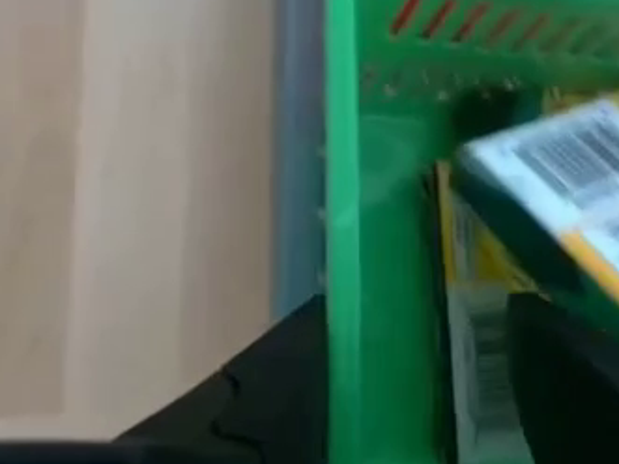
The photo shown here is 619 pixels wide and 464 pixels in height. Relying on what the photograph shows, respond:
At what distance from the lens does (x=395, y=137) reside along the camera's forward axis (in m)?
0.175

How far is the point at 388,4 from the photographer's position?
13.1cm

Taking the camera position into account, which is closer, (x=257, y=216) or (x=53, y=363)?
(x=53, y=363)

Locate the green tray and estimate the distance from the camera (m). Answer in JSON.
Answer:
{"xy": [378, 98], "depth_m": 0.169}

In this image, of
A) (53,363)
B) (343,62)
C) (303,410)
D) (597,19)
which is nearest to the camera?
(303,410)

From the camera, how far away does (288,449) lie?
0.230ft

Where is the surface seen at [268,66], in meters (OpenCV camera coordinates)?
(-0.020, -0.083, 0.302)

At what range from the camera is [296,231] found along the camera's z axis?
153 mm

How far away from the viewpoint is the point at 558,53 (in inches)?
5.99

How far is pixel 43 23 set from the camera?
0.281 metres

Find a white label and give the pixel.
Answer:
(582,165)

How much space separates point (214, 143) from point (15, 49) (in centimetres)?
9.5

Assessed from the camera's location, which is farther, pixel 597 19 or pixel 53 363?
pixel 53 363

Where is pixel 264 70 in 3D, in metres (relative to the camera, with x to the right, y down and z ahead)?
(-0.022, -0.080, 0.301)

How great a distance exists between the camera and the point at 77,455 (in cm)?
3.7

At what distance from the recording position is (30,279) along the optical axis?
0.872 feet

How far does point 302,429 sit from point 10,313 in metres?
0.223

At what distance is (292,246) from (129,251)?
0.474ft

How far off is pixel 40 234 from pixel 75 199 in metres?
0.021
